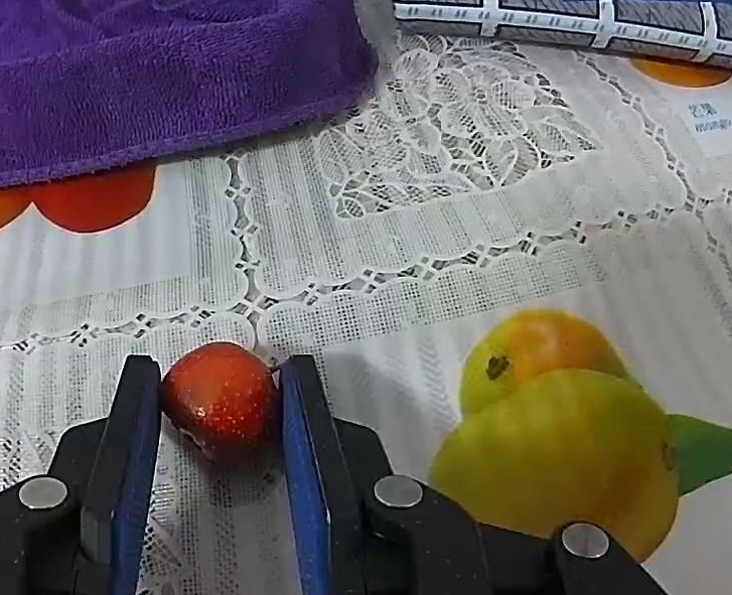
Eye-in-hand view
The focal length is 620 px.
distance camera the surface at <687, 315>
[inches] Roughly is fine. Around 6 in
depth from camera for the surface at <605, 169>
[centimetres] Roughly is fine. Around 16 cm
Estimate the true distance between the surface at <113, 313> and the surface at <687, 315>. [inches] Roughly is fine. Around 6 in
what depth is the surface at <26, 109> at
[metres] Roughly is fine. Around 0.15 m
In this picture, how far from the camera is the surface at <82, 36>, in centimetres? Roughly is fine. Around 19 cm
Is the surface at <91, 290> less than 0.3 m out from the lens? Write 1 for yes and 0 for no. 1
